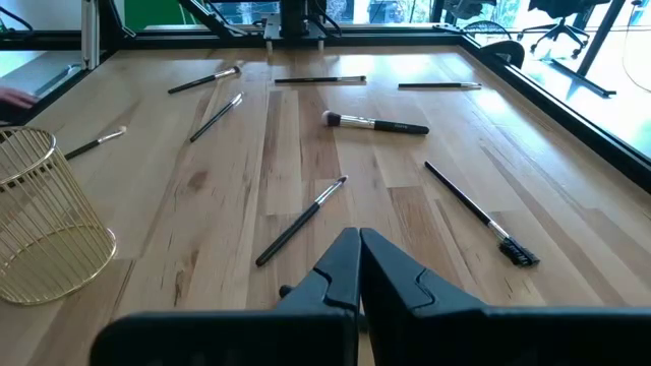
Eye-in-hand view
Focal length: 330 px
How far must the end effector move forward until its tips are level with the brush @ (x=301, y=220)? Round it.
0.18 meters
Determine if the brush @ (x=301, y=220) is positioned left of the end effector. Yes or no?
yes
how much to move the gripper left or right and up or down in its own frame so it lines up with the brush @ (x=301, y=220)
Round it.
0.04 meters left, 0.08 meters down
